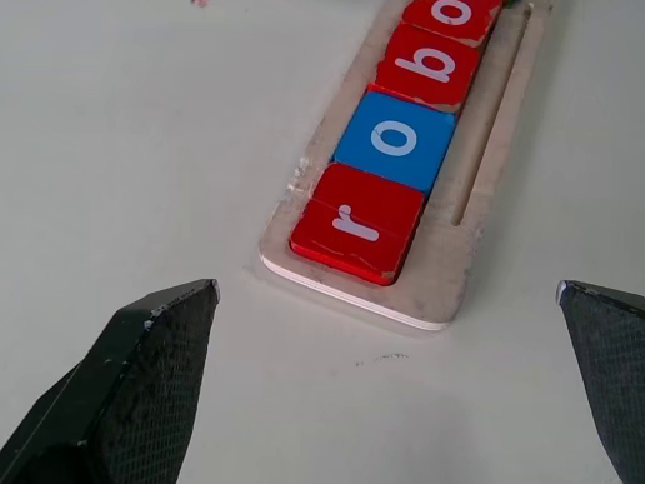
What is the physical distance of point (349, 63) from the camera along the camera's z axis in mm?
180

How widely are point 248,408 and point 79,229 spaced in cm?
7.3

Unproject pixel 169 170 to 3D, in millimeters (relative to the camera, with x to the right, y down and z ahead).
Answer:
(-48, -22, 157)

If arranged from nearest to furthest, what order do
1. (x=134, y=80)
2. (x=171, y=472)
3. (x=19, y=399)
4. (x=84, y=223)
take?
(x=171, y=472) → (x=19, y=399) → (x=84, y=223) → (x=134, y=80)

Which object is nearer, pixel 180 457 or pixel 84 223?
pixel 180 457

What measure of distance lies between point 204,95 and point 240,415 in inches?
4.19

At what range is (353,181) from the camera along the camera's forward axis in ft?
0.474

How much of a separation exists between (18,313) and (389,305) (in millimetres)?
101

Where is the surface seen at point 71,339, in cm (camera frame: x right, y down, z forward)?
(-6.7, 2.6, 13.3)

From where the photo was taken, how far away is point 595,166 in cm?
16.1

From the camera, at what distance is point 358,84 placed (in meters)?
0.167

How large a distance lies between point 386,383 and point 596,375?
0.058m

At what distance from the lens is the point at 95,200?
151 millimetres

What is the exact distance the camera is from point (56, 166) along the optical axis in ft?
0.513

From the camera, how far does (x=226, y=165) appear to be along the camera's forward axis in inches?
6.24

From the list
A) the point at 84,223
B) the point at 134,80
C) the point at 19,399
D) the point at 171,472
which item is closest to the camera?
the point at 171,472

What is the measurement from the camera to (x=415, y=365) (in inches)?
5.25

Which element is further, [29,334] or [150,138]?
[150,138]

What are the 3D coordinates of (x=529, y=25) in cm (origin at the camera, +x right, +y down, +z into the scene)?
(7.8, -8.1, 18.4)

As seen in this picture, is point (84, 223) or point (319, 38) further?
point (319, 38)

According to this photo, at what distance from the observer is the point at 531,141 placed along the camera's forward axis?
16.6 cm

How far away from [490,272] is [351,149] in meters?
0.056

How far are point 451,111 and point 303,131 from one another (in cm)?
4.9
